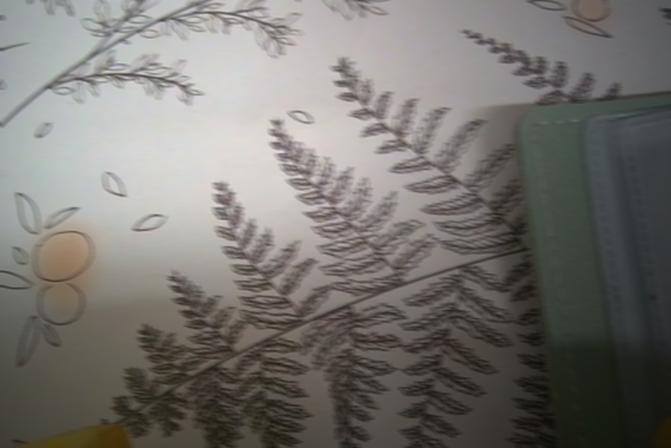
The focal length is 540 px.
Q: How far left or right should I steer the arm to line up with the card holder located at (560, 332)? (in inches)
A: Right: 1.2 in.
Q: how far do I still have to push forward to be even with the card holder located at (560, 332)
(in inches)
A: 0.5 in.
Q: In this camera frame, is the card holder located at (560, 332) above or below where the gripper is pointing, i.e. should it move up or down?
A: Up.
